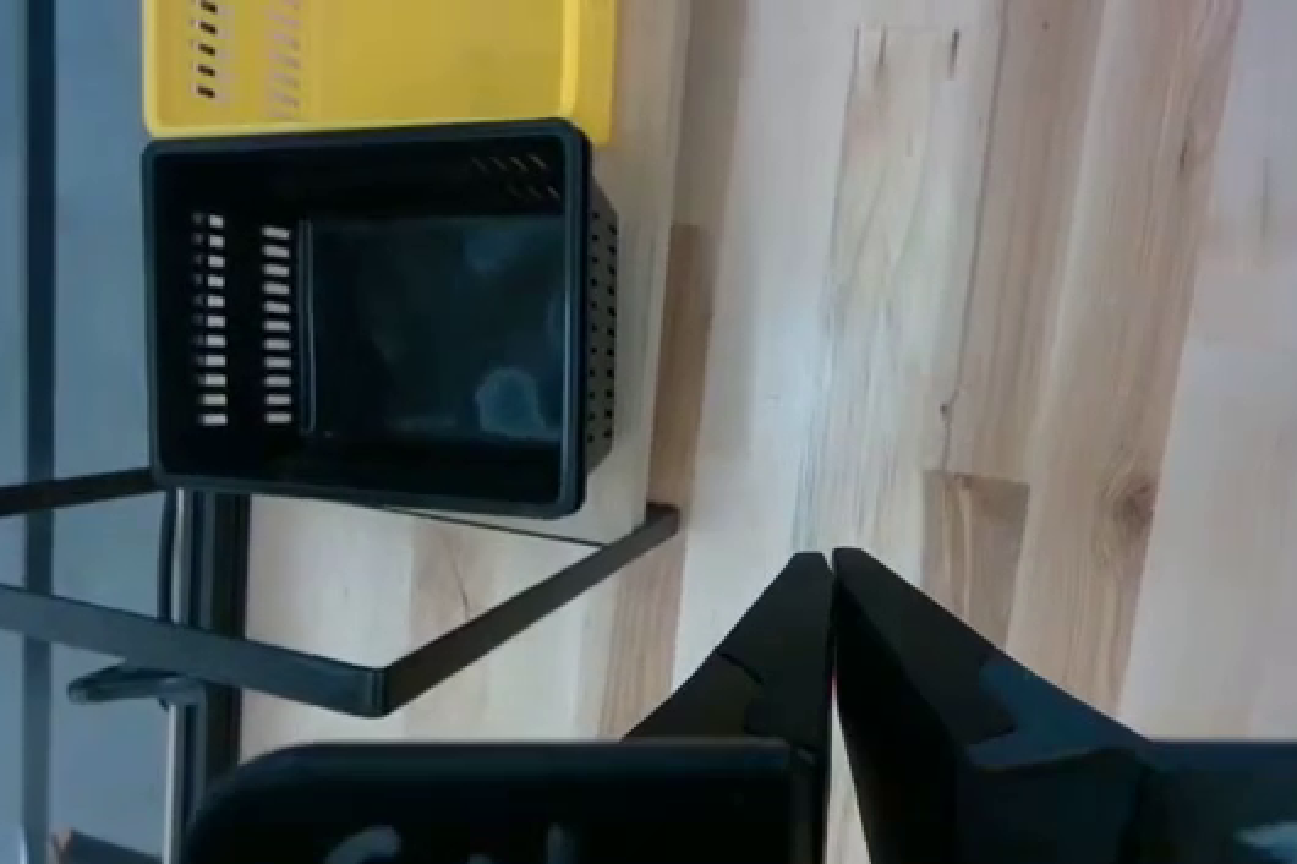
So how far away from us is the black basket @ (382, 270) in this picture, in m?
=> That's 0.308 meters.
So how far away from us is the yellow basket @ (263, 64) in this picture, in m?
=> That's 0.279 meters.
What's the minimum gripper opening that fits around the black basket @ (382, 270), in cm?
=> It's about 15.3 centimeters across.
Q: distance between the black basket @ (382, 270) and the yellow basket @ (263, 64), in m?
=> Best guess: 0.079 meters.
